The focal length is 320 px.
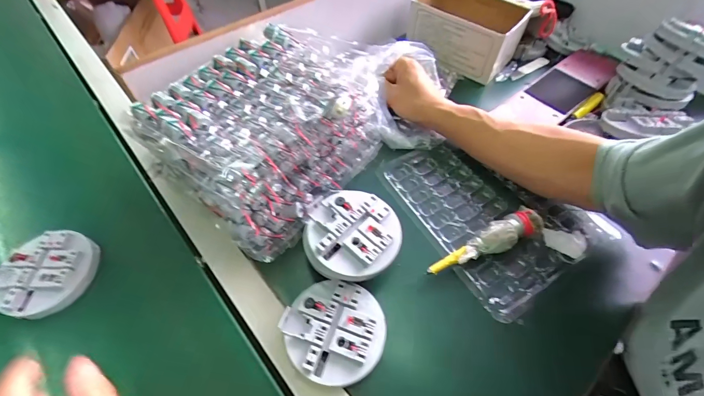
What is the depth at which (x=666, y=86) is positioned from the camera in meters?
0.491

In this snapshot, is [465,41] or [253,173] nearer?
[253,173]

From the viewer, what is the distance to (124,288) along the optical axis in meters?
0.515

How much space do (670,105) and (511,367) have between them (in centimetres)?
47.3

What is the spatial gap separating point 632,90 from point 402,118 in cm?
36.5

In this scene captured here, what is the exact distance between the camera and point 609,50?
0.630 m

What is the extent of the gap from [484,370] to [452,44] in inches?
19.74

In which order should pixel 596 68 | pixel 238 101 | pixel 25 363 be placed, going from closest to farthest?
1. pixel 25 363
2. pixel 238 101
3. pixel 596 68

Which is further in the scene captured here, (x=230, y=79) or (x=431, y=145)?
(x=431, y=145)

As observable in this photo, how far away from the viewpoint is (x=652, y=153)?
30.8 centimetres

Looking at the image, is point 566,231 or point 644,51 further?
point 644,51

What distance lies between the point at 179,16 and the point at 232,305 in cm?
213.3

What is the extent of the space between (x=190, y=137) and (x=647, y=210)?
45.3cm

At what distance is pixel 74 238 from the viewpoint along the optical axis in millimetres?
401

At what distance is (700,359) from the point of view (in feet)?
0.756

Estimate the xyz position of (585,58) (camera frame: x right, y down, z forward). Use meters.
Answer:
(0.437, -0.260, 0.607)

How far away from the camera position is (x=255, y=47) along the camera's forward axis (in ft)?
1.343

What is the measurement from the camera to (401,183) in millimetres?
461

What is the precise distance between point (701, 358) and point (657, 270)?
0.665 ft

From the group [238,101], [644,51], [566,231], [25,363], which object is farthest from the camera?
[644,51]

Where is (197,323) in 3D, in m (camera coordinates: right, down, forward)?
(-0.262, 0.213, 0.550)

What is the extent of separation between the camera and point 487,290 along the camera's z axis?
0.372 metres

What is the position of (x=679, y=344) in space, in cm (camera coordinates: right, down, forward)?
(25.8, 11.5, 25.6)
